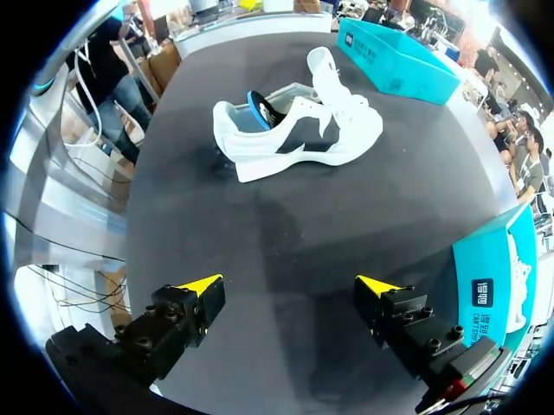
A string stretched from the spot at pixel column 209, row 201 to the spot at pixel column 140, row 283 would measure 8.5 inches.
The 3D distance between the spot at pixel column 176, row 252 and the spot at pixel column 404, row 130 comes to 20.7 inches.
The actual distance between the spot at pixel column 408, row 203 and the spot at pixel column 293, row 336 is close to 11.4 inches.
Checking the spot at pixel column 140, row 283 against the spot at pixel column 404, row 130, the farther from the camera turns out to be the spot at pixel column 404, row 130.
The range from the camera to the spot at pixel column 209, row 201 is 11.1 inches.
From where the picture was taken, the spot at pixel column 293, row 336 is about 8.6 inches away.
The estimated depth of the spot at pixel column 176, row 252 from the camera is 10.1 inches.
